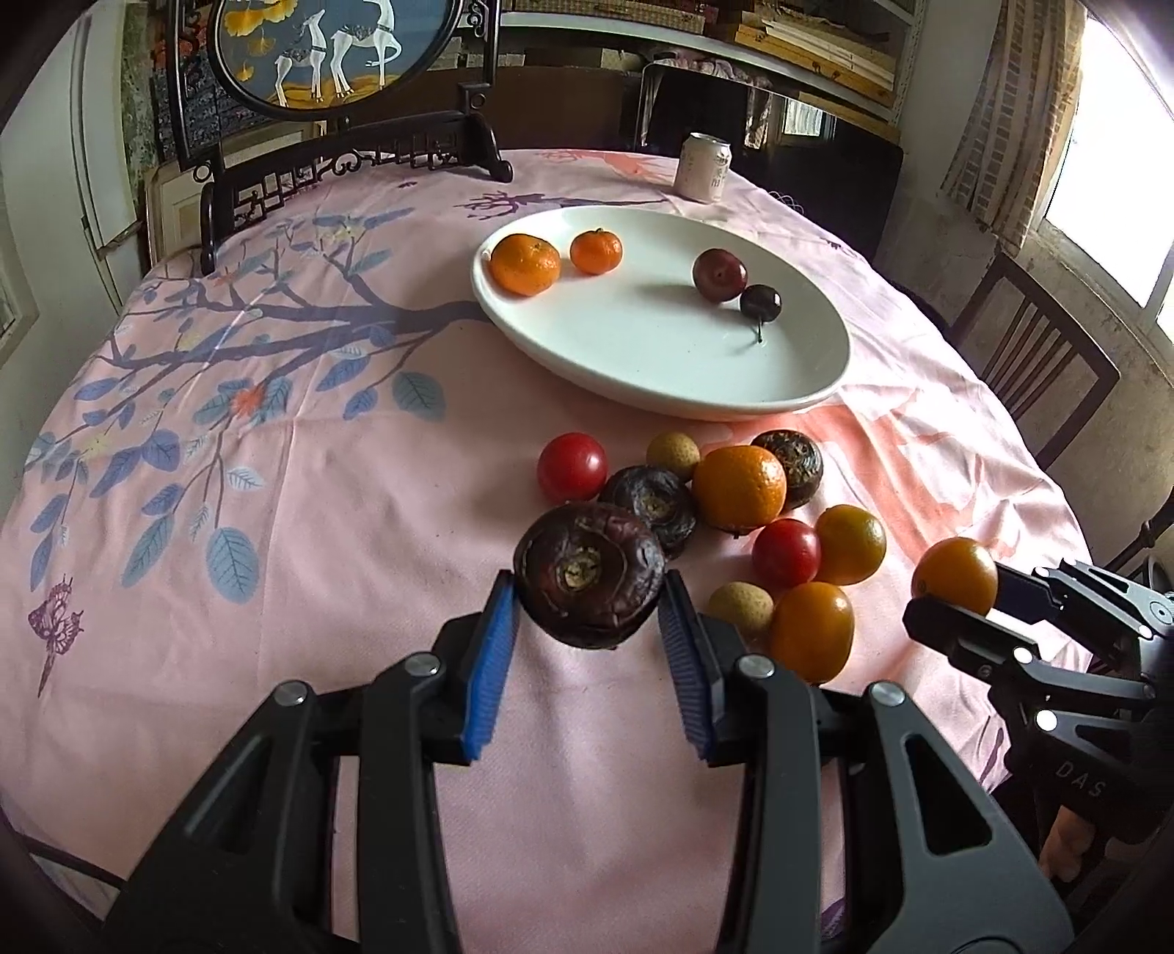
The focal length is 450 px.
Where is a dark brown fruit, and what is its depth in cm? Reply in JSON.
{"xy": [588, 564], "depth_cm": 11.3}
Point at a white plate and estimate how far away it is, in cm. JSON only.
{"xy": [633, 332], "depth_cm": 27.0}
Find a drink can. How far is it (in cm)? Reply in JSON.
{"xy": [703, 166], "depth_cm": 46.2}
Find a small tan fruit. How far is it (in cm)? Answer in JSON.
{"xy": [743, 604], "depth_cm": 15.1}
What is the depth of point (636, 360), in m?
0.252
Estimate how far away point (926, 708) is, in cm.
13.2
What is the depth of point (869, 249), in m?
1.251
